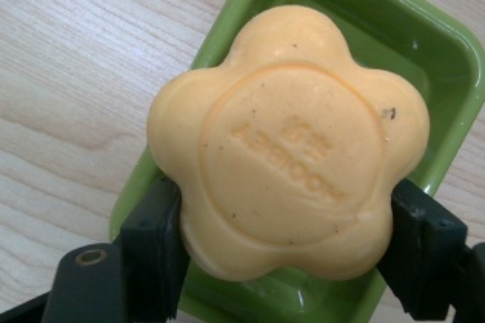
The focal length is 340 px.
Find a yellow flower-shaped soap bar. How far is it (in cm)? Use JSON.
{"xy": [288, 129], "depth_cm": 7.0}
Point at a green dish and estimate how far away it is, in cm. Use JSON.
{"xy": [299, 314], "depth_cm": 13.4}
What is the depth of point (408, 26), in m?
0.12
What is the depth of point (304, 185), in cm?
7.2
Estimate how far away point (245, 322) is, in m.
0.11
